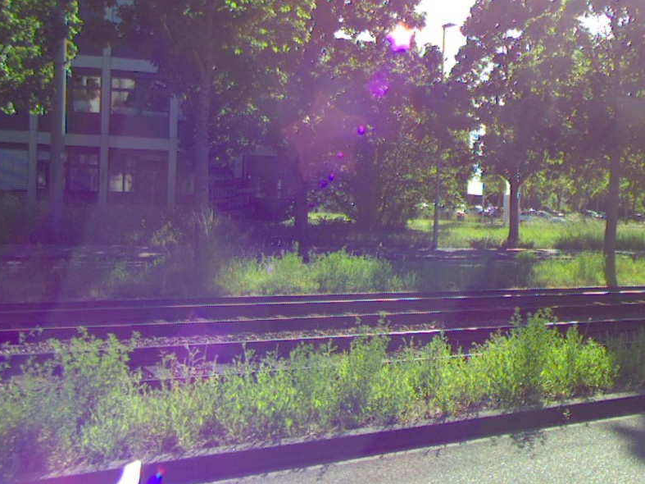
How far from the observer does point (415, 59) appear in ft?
102

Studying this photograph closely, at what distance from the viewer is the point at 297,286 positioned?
1457cm

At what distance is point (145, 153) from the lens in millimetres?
42869

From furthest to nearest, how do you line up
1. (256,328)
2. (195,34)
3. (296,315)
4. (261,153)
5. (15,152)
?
1. (261,153)
2. (15,152)
3. (195,34)
4. (296,315)
5. (256,328)

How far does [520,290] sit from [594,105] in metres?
6.13

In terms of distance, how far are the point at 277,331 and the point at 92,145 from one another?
34151 millimetres

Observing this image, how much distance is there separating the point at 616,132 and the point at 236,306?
11346 millimetres

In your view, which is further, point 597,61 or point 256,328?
point 597,61

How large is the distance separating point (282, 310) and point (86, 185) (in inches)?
1261

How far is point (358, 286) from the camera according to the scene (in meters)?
14.9

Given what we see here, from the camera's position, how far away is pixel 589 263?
1961 centimetres

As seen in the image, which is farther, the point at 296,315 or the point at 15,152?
the point at 15,152

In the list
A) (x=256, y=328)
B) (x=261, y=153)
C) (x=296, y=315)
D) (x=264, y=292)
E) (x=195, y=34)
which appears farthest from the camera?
(x=261, y=153)

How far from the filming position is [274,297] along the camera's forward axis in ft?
42.5

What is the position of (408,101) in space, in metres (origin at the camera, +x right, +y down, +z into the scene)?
(3.21, -5.07, 30.21)

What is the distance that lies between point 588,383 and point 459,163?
30.1m

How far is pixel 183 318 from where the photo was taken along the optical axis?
34.5 feet

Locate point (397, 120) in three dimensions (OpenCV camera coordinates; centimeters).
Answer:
(315, -492, 3382)

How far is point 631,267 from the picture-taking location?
21033mm

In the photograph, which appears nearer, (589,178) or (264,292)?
(264,292)

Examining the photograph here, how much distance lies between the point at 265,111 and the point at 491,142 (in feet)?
38.3

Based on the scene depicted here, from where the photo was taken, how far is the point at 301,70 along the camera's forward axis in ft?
89.4

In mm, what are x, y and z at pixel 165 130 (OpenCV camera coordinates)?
(-8390, -5711, 42849)
